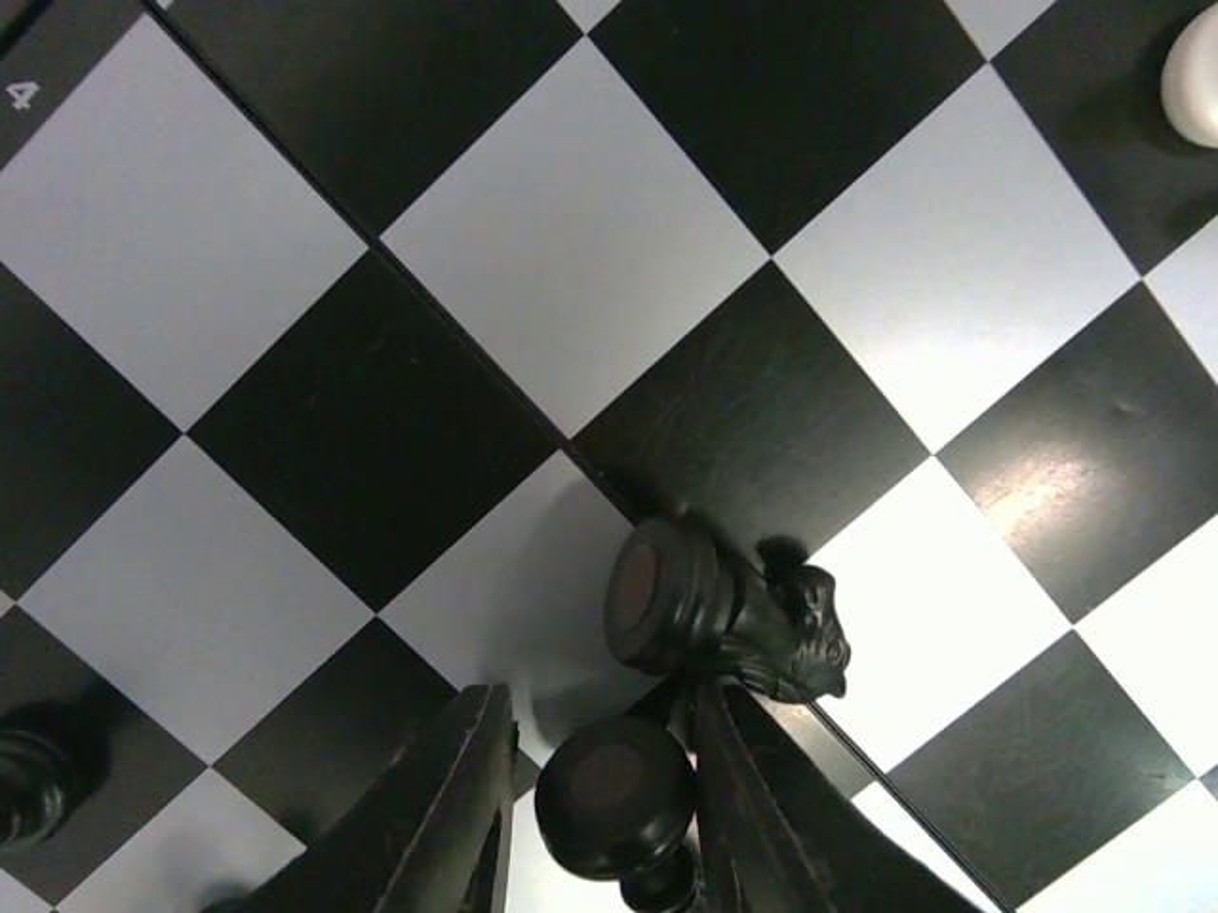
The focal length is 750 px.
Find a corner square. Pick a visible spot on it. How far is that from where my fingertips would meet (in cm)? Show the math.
Where the fingertips would meet: at (607, 728), depth ≈ 9.5 cm
Corner square: at (1089, 465), depth ≈ 9.2 cm
Forward = object depth − fingertip depth = 9.2 − 9.5 = -0.3 cm
Right of the fingertips ≈ 6.0 cm
Down from the fingertips ≈ -3.4 cm
Total distance = √(forward² + right² + down²) = √((-0.3)² + 6.0² + (-3.4)²) = 6.9 cm
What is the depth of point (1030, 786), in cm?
10.2
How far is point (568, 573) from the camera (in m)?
0.093
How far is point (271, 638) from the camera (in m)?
0.093
